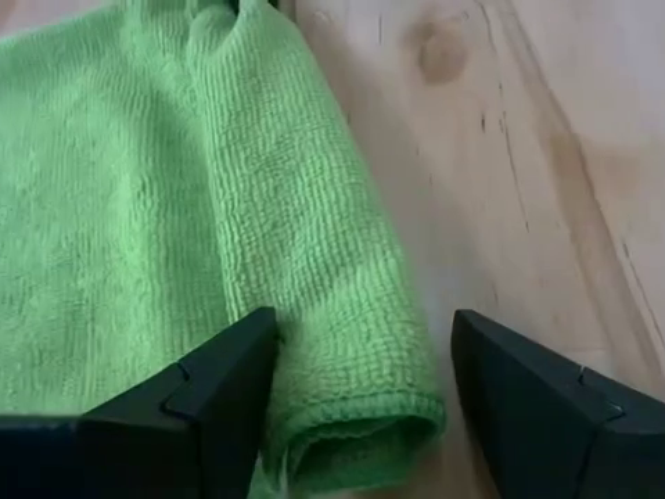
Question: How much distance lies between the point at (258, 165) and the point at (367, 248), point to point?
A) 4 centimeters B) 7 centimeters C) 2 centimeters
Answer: A

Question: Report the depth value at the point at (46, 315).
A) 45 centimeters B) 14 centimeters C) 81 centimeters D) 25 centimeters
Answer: B

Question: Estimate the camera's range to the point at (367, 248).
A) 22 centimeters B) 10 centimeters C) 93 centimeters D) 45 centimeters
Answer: B

